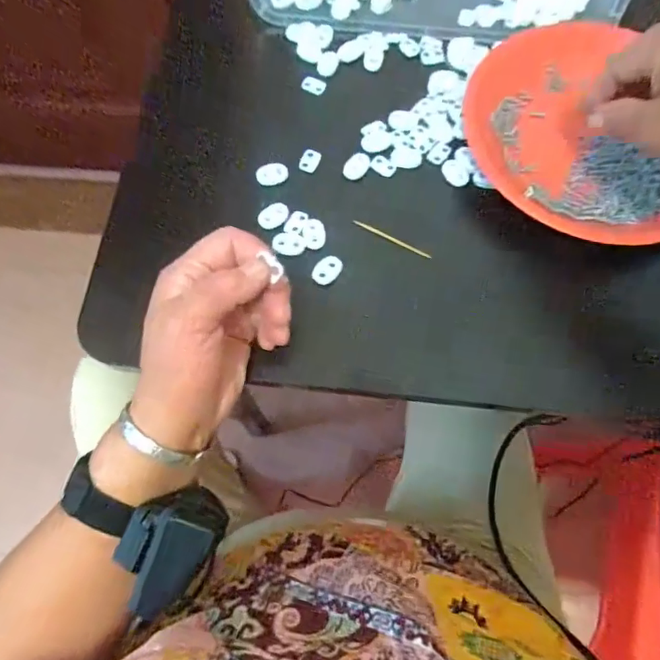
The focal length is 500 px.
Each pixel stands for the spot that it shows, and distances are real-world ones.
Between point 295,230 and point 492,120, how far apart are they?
0.17 meters

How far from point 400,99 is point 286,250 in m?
0.16

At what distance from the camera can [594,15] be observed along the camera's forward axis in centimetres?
41.1

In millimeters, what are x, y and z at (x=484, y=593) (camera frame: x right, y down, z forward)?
(85, 145, 275)

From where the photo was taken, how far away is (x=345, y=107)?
394 millimetres

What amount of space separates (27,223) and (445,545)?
5.482 feet

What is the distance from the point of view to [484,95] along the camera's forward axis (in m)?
0.38

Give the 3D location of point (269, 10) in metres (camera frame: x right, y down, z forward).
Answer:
(-0.050, -0.264, 0.413)

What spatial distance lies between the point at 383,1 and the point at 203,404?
36.8 cm

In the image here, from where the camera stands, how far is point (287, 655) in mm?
220

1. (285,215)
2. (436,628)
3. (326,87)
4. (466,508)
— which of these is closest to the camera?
(436,628)

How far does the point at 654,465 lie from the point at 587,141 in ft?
1.36

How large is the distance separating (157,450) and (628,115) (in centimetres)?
33.2

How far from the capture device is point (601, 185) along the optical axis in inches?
14.43

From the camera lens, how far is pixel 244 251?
27.8 cm

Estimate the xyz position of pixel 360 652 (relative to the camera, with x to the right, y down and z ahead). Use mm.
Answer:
(13, 142, 219)

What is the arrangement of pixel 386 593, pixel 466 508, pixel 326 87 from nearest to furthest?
pixel 386 593
pixel 326 87
pixel 466 508

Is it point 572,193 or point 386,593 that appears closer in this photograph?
point 386,593

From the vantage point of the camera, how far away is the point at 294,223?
357 millimetres

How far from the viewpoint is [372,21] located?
41.8cm

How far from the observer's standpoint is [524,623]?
0.865 feet

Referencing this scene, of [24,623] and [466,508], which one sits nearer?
[24,623]

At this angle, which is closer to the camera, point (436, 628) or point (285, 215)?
point (436, 628)
